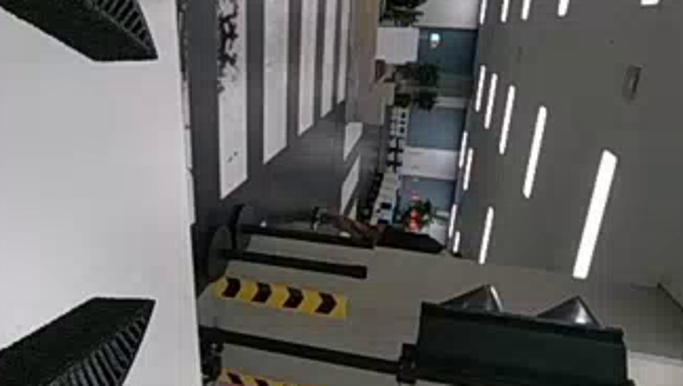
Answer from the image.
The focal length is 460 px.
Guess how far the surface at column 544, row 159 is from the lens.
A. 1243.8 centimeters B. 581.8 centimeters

B

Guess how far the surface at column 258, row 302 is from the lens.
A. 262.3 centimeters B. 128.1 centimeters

A

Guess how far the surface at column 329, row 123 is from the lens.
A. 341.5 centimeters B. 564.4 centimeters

B

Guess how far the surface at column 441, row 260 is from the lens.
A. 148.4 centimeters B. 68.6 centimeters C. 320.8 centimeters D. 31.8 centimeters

C

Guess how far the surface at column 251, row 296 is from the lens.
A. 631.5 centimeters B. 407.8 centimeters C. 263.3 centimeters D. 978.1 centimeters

C

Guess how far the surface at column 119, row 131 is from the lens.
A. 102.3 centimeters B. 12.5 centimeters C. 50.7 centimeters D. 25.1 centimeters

C

